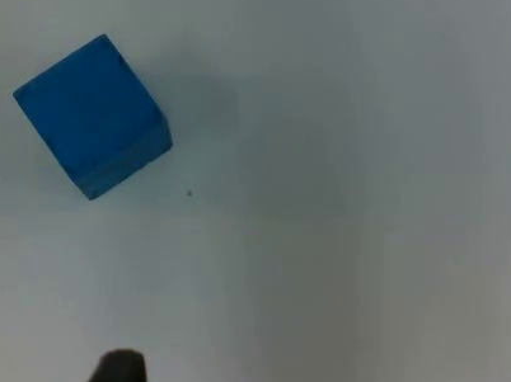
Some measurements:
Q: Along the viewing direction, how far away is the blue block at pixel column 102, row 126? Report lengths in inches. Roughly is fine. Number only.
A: 13
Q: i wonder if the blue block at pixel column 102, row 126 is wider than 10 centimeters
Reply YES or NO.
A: NO
